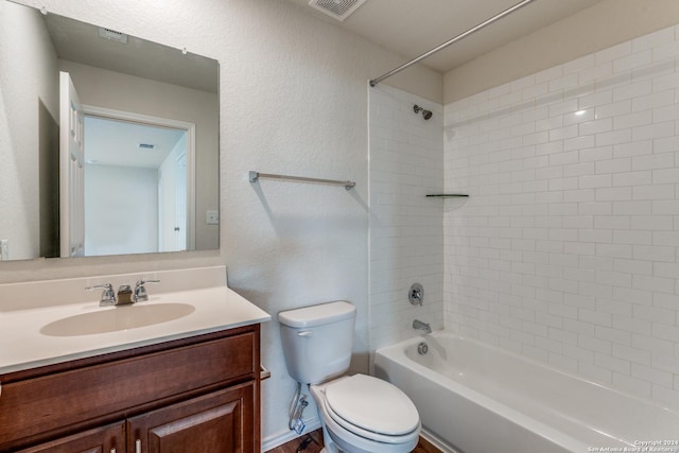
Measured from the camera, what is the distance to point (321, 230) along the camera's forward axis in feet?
6.13

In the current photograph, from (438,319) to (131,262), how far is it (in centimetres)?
208

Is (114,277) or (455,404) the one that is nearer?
(114,277)

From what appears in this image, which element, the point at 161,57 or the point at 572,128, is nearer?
the point at 161,57

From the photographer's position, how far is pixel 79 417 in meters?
0.82

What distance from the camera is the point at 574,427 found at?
1732 millimetres

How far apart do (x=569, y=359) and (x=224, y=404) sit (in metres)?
1.90

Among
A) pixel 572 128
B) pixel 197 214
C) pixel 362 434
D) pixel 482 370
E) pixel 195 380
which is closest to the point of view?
pixel 195 380

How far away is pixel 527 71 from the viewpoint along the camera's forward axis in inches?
79.7

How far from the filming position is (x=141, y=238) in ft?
4.44

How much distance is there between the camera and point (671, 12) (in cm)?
149

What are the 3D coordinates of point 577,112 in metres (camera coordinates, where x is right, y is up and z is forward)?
(1.35, 0.64, 1.80)

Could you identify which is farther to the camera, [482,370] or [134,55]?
[482,370]

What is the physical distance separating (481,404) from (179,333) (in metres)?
1.35

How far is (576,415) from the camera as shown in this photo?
177cm

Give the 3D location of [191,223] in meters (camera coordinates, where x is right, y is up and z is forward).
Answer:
(-0.68, 0.01, 1.47)

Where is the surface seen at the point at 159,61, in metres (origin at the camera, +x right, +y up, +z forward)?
(-0.79, 0.73, 1.40)

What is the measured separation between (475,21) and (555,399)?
7.45 ft

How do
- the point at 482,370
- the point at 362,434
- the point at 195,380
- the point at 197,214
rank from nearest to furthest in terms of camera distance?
the point at 195,380, the point at 362,434, the point at 197,214, the point at 482,370

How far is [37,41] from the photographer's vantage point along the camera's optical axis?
3.85 ft

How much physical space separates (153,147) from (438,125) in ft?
6.46

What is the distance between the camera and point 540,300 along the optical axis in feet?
6.47

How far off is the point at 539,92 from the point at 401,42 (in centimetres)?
92
